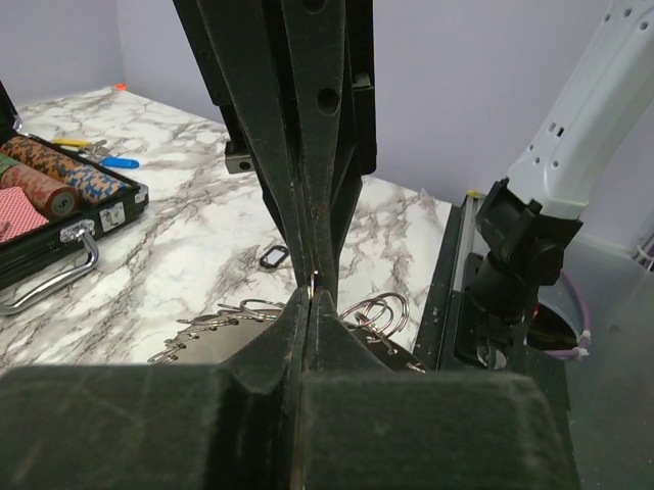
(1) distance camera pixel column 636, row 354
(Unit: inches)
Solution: 17.9 in
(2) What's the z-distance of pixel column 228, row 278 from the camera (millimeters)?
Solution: 425 mm
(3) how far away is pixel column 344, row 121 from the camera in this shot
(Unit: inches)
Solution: 6.7 in
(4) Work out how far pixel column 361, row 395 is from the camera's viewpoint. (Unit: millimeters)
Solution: 32 mm
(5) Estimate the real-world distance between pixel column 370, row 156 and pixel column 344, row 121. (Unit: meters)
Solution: 0.036 m
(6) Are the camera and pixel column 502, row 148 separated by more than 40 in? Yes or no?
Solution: no
